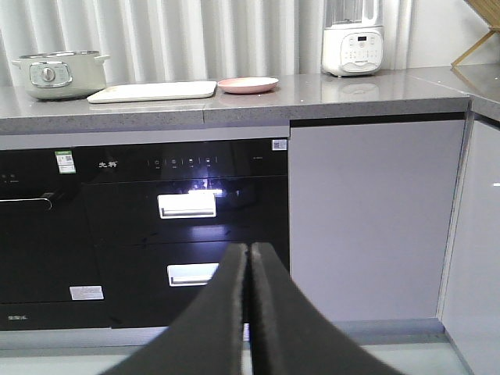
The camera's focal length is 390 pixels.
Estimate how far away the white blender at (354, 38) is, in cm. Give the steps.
Physical span ≈ 19.9 cm
Endpoints: (323, 38), (382, 38)
Apparent span = 382 - 323 = 59 px
Depth = focal length * physical span / apparent span = 390 * 19.9 / 59 = 131.5 cm
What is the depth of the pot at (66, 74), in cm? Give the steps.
Physical span ≈ 25.2 cm
Endpoints: (23, 77), (104, 72)
Apparent span = sqrt((104 - 23)^2 + (77 - 72)^2) = 81 px
Depth = focal length * physical span / apparent span = 390 * 25.2 / 81 = 121.3 cm
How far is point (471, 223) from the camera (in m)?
1.011
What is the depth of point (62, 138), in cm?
103.0
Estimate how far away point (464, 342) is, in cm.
108.1
